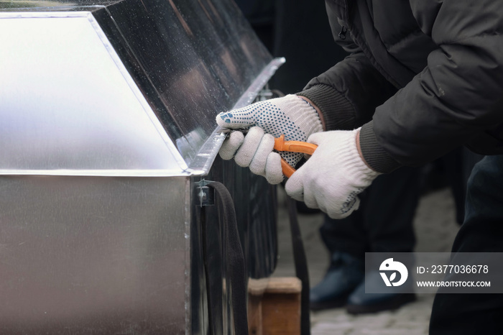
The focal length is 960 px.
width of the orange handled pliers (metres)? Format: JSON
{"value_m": 0.05}
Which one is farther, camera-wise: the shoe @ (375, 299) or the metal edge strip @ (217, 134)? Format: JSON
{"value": "shoe"}
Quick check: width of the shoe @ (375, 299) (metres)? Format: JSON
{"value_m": 0.11}
